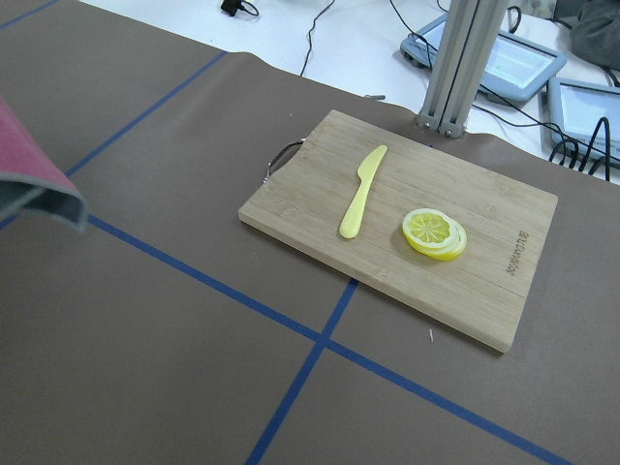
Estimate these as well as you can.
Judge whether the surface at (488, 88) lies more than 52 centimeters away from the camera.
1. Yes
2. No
1
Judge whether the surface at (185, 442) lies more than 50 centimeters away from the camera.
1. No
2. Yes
1
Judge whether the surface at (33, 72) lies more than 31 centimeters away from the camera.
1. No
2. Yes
2
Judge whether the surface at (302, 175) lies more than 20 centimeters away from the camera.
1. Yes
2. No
1
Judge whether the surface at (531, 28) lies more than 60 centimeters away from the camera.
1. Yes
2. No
1
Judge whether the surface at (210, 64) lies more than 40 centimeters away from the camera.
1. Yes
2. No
1
